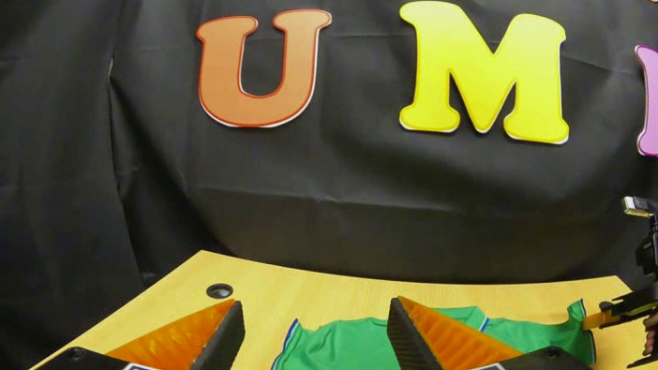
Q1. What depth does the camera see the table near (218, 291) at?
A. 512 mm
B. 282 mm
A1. A.

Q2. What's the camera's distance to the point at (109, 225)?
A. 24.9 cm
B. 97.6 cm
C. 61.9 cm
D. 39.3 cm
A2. C.

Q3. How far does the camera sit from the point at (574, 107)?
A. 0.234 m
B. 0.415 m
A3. B.

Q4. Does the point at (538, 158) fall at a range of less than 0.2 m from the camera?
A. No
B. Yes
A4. A.

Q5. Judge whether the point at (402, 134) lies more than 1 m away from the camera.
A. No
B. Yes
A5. A.

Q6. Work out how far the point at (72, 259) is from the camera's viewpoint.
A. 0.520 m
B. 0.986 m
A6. A.

